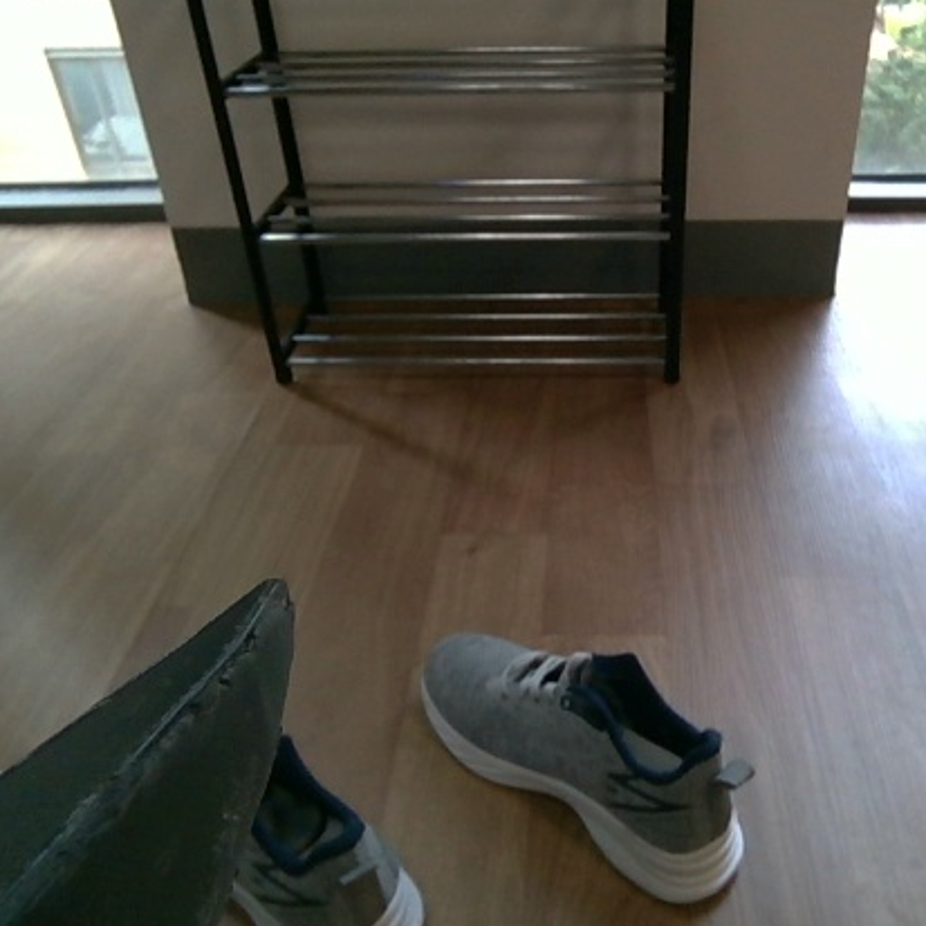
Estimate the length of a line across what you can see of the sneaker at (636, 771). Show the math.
Physical size ≈ 24.5 cm
Opposite edges: (446, 639), (741, 844)
Apparent size = √((741 - 446)² + (844 - 639)²) = 359 px
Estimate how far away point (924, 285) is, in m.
1.31
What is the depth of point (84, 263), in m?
1.41
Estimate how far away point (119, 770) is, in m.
0.07
